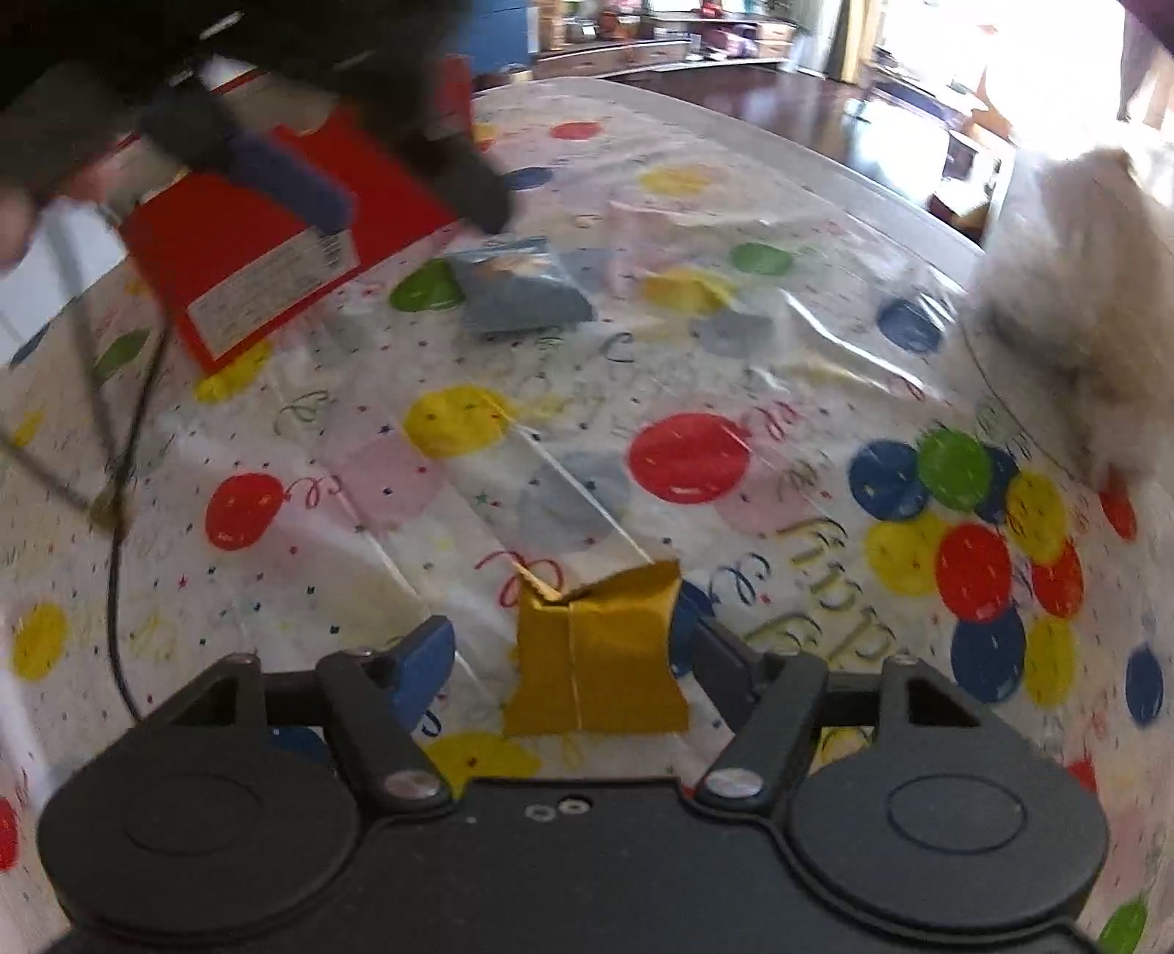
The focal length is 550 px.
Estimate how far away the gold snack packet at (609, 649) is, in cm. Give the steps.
Actual span ≈ 4.7 cm
Edges: (511, 654), (669, 647)
Span in pixels = √((669 − 511)² + (654 − 647)²) = 158 px
Distance = focal length × actual span ÷ span in pixels = 550 × 4.7 ÷ 158 = 16.4 cm
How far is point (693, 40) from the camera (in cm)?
237.5
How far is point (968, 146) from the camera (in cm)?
226.1
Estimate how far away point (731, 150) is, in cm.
38.4
